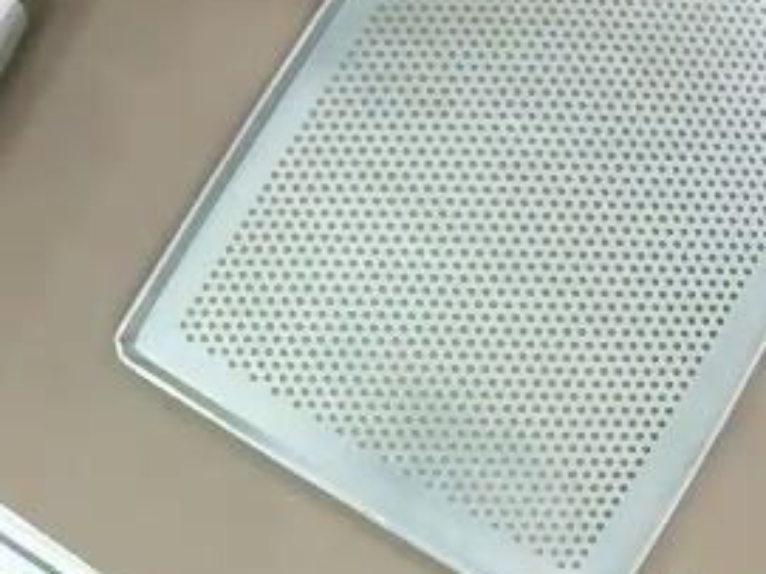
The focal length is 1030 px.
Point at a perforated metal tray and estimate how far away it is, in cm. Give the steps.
Position in the image: (479, 281)
Opposite edges: (291, 54), (765, 346)
Span in pixels = √((765 - 291)² + (346 - 54)²) = 557 px
True span ≈ 31.0 cm
Depth = focal length · true span / span in pixels = 1030 · 31.0 / 557 = 57.3 cm
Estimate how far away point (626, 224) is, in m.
0.548
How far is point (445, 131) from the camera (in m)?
0.558
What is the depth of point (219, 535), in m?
0.551
